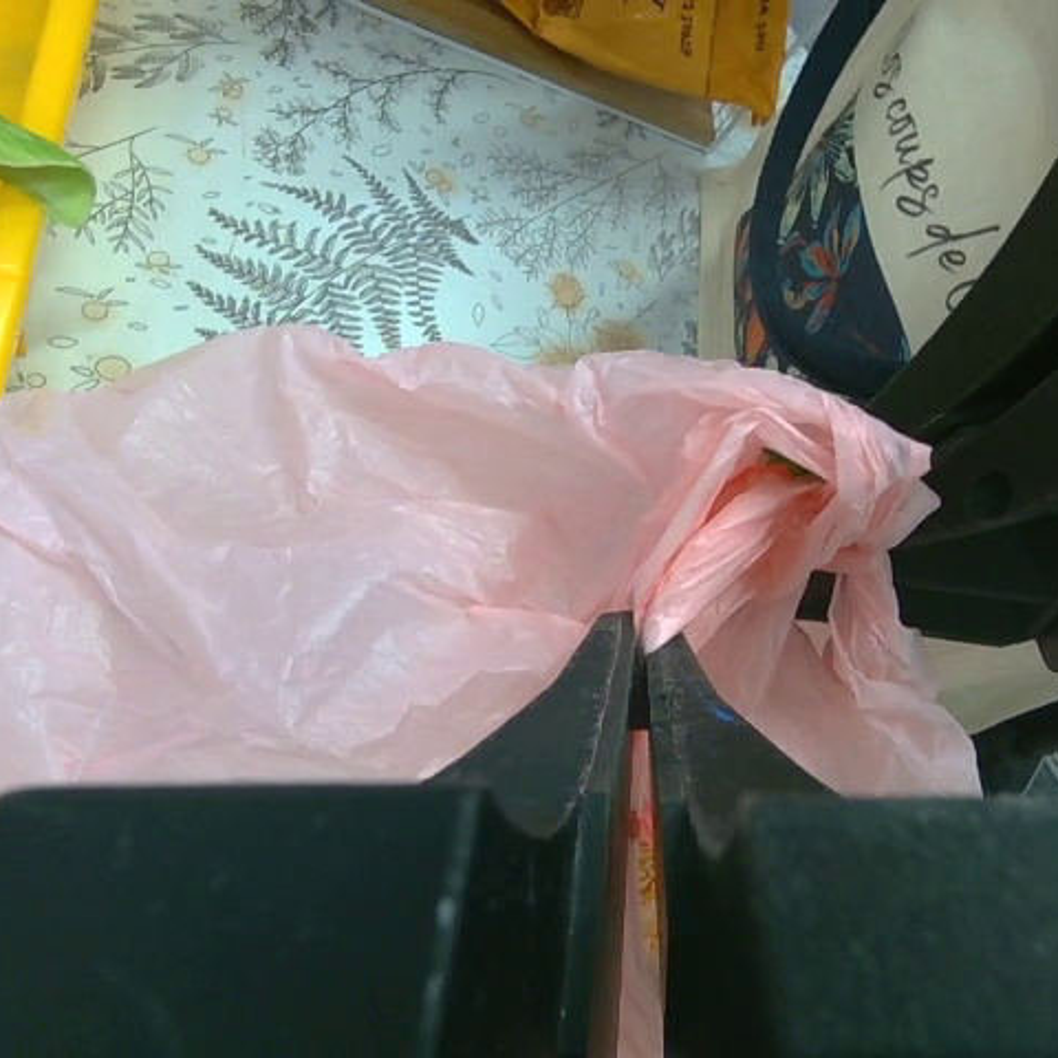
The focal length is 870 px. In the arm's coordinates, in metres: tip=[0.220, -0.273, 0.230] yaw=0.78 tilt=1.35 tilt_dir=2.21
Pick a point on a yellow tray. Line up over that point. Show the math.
Yellow tray: pixel (18, 45)
Going straight down, the gripper lands at: (638, 641)
Gap right in the picture ~ -0.165 m
Gap up in the picture ~ 0.261 m
Picture right, in the arm's axes = (cos(yaw), sin(yaw)) = (cos(0.78), sin(0.78)) = (0.711, 0.703)
Picture up, in the arm's axes = (-sin(yaw), cos(yaw)) = (-0.703, 0.711)
Move = gap right * picture right + gap up * picture up = -0.165 * (0.711, 0.703) + 0.261 * (-0.703, 0.711) = (-0.301, 0.070) m
Goal = tip + move = (0.220, -0.273) + (-0.301, 0.070) = (-0.081, -0.203) m
Length of the move = sqrt((-0.301)**2 + 0.070**2) = 0.309 m
Lined up to begin with (within 0.02 m)? 0.309 >= 0.02, so no
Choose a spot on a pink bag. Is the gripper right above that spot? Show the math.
Pink bag: pixel (274, 556)
Going straight down, the gripper lands at: (638, 641)
Gap right in the picture ~ -0.050 m
Gap up in the picture ~ 0.037 m
Picture right, in the arm's axes = (cos(yaw), sin(yaw)) = (cos(0.78), sin(0.78)) = (0.711, 0.703)
Picture up, in the arm's axes = (-sin(yaw), cos(yaw)) = (-0.703, 0.711)
Move = gap right * picture right + gap up * picture up = -0.050 * (0.711, 0.703) + 0.037 * (-0.703, 0.711) = (-0.062, -0.009) m
Goal = tip + move = (0.220, -0.273) + (-0.062, -0.009) = (0.158, -0.282) m
Length of the move = sqrt((-0.062)**2 + (-0.009)**2) = 0.063 m
Lined up (within 0.02 m)? 0.063 >= 0.02, so no
